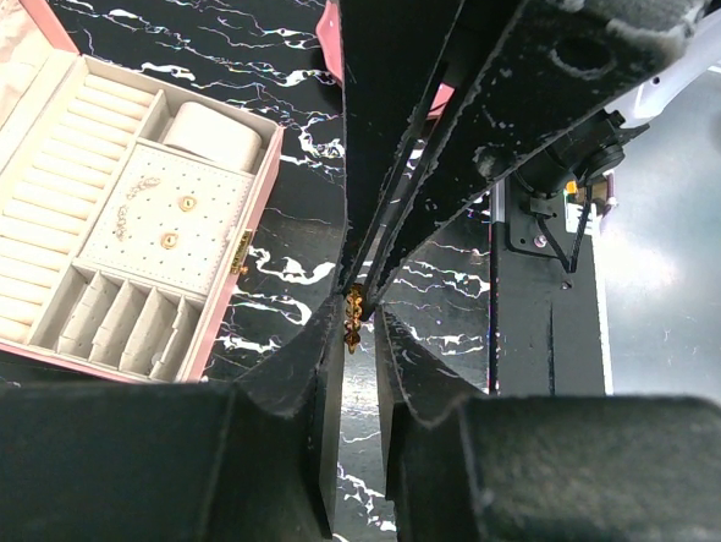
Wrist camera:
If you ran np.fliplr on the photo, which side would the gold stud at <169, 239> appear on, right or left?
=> Right.
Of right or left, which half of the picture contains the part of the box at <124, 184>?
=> Left.
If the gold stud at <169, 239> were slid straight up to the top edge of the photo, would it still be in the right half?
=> No.
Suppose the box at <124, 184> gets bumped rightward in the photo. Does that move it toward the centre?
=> Yes.
